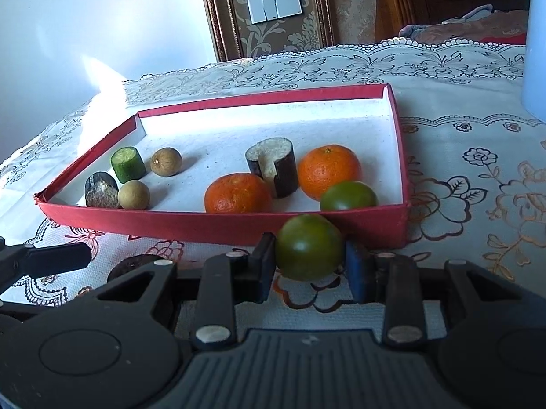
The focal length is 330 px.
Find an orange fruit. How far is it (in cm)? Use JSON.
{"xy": [329, 164], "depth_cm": 20.9}
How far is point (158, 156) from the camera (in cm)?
27.8
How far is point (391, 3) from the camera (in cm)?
106.7
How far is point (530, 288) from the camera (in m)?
0.135
